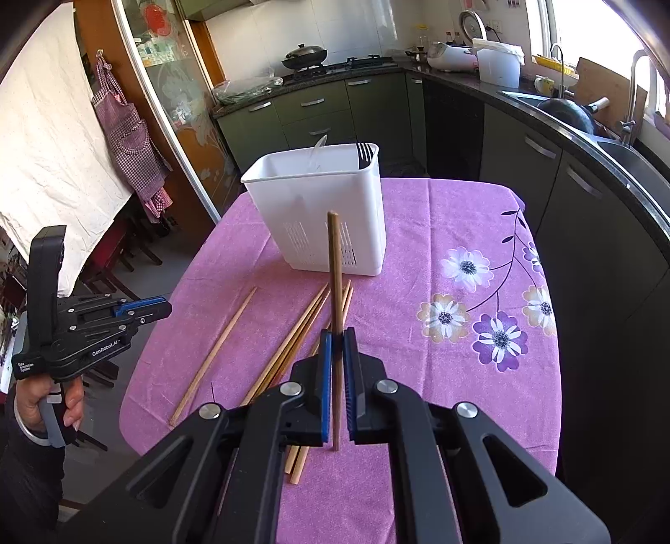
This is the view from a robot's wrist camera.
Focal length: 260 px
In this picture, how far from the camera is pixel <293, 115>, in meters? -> 1.435 metres
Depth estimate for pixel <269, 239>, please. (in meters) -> 0.430 metres
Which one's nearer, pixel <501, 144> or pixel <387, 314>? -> pixel <387, 314>
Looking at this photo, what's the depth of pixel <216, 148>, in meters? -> 1.412 metres
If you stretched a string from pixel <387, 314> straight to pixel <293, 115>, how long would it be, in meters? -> 1.608 metres
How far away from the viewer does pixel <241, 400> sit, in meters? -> 0.264 metres
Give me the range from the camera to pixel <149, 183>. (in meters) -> 1.010 metres
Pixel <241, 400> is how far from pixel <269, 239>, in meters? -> 0.266 metres
